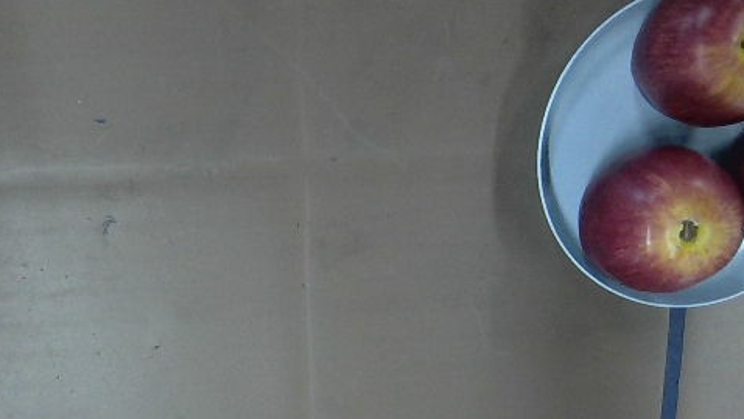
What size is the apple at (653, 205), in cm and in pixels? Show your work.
True size ≈ 7.6 cm
Opposite edges: (629, 156), (693, 285)
Apparent size = √((693 − 629)² + (285 − 156)²) = 144 px
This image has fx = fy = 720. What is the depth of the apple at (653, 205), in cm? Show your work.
Depth = focal length × true size ÷ apparent size = 720 × 7.6 ÷ 144 = 38.0 cm
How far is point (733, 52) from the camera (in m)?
0.350
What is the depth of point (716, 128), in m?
0.413
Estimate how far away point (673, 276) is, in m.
0.379
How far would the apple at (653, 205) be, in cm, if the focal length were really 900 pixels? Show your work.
Depth = focal length × true size ÷ apparent size = 900 × 7.6 ÷ 144 = 47.5 cm
